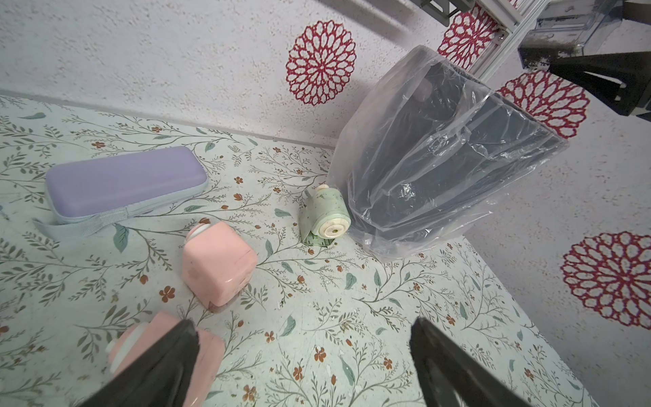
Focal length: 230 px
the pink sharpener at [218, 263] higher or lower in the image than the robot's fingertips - Higher
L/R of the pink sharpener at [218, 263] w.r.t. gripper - Left
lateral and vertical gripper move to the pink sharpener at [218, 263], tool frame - Left 9.0 cm; down 6.5 cm
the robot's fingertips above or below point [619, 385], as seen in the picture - Above
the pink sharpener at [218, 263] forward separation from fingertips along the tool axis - 11.3 cm
